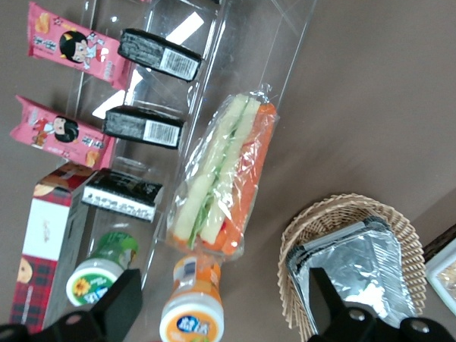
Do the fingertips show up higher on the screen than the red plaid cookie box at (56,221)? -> No
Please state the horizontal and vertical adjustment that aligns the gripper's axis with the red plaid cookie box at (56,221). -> Left: 8.3 inches, down: 1.1 inches
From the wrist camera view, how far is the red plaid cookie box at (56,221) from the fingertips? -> About 10.8 inches
